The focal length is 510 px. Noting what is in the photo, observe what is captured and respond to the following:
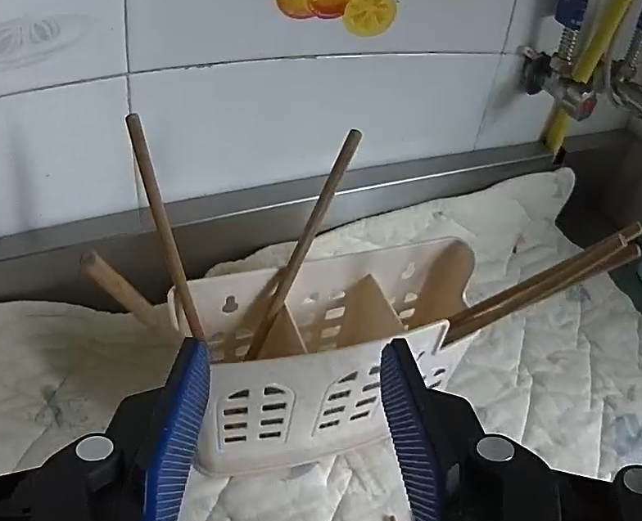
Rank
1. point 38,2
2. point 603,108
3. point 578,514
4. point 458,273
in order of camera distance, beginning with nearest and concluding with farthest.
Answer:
point 578,514 < point 38,2 < point 458,273 < point 603,108

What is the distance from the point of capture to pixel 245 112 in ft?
1.16

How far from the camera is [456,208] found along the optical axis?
18.94 inches

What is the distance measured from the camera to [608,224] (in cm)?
64.5

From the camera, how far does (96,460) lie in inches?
2.95

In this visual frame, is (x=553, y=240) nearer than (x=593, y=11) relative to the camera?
No

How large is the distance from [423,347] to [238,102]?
209mm

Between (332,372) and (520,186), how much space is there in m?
0.35

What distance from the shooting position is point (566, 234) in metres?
0.61

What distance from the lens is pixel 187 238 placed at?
37.3cm

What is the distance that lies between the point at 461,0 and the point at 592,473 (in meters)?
0.41

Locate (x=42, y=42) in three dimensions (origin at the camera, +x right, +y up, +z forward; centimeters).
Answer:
(-16.6, 12.9, 24.9)

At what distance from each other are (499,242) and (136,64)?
16.78 inches

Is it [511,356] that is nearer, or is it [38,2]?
[38,2]

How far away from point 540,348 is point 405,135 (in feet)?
0.80

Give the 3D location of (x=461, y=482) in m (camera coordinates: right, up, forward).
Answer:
(0.024, -0.038, 0.078)

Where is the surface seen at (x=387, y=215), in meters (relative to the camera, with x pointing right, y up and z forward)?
(0.060, 0.040, 0.448)

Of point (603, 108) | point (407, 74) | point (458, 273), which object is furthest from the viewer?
point (603, 108)

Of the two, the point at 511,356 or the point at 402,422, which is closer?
the point at 402,422

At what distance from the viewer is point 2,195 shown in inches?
11.84

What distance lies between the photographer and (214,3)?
285mm

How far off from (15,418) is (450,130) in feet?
1.51

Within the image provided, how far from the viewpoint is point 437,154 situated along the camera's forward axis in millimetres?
479
